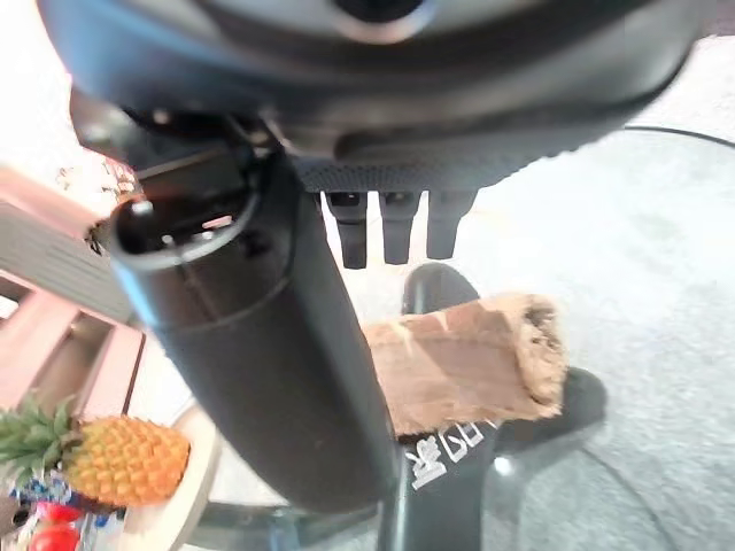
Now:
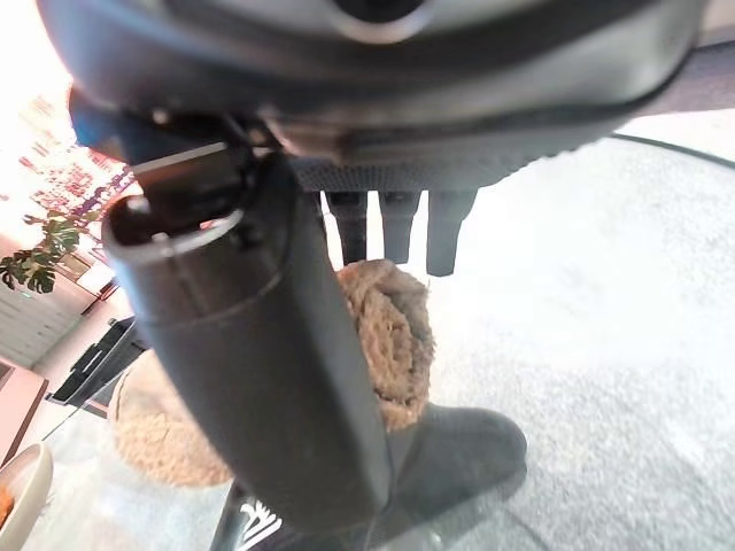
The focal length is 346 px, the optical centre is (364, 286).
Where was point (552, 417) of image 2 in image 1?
[633, 370]
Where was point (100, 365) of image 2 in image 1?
hidden
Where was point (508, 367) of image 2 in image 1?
[586, 323]
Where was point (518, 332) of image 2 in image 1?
[597, 287]
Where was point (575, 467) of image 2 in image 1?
[656, 415]
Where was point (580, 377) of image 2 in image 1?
[663, 332]
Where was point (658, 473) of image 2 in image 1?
out of view
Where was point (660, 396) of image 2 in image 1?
out of view
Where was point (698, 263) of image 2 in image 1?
out of view
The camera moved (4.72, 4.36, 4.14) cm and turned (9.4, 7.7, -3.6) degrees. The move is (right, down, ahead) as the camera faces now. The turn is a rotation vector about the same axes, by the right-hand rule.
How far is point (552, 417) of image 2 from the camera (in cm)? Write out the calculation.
In image 1: (633, 370)
Lens distortion: small
Without the rotation = (633, 370) rotated by (-9.4, -7.7, 3.6) degrees = (570, 438)
Shift in y = 438 - 417 = 21 px
Pixels from centre = 438 - 286 = 152 px
Depth = (focal length × move down - pixels from centre × move ahead) / shift = (346 × 4.36 - 152 × 4.14) / 21 = (1508.56 - 629.28) / 21 = 879.28 / 21 = 41.9 cm
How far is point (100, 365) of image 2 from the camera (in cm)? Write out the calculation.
In image 1: hidden, so can't triangulate
Estimated depth ≈ 82.9 cm
